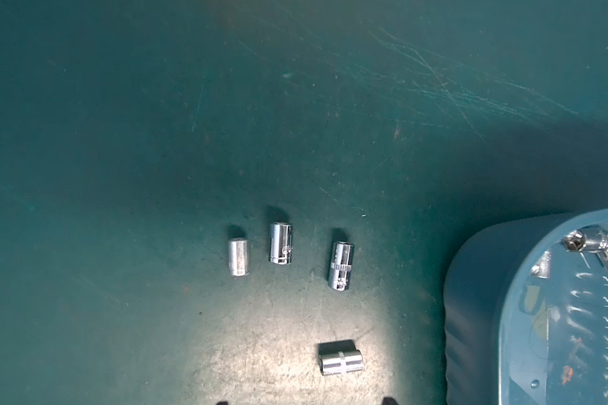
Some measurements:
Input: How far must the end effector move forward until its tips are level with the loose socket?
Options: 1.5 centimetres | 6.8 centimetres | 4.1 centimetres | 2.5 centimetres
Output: 6.8 centimetres
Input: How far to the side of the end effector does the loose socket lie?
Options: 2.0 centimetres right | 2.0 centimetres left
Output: 2.0 centimetres right
